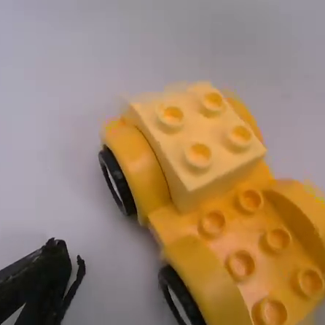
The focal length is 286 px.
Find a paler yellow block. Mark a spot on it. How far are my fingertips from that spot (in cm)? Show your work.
Where the fingertips would meet: pixel (206, 256), depth ~ 9.5 cm
Paler yellow block: pixel (195, 146), depth ~ 9.1 cm
Ahead = object depth - fingertip depth = 9.1 - 9.5 = -0.4 cm
Right of the fingertips ~ -0.4 cm
Down from the fingertips ~ -3.6 cm
Distance = sqrt(ahead**2 + right**2 + down**2) = sqrt((-0.4)**2 + (-0.4)**2 + (-3.6)**2) = 3.6 cm
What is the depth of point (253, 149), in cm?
9.7
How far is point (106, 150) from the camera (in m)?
0.10
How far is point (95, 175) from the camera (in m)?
0.12
